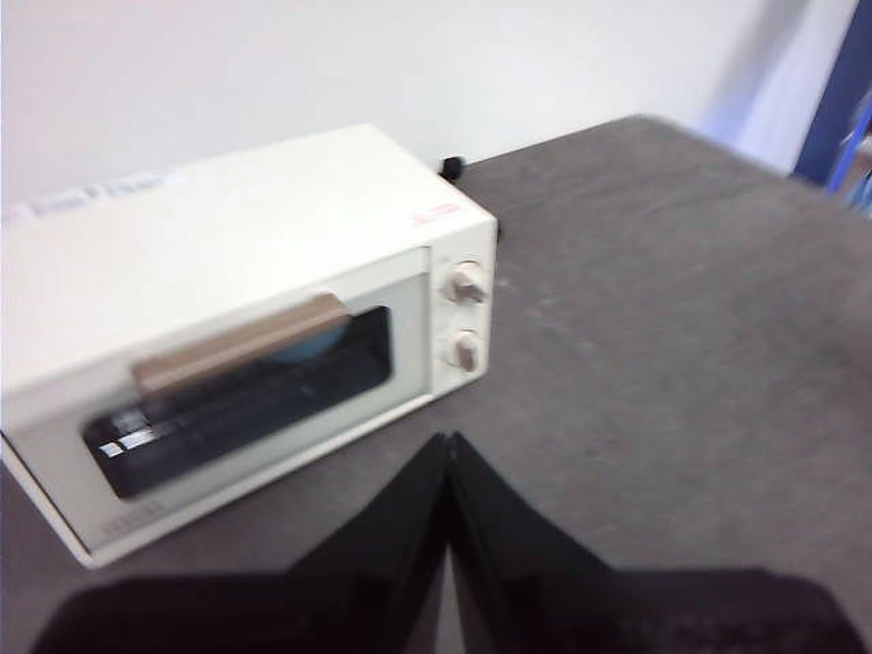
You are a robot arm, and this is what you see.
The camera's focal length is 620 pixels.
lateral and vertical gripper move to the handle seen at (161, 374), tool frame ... 17 cm to the left / 8 cm down.
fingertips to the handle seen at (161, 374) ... 30 cm.
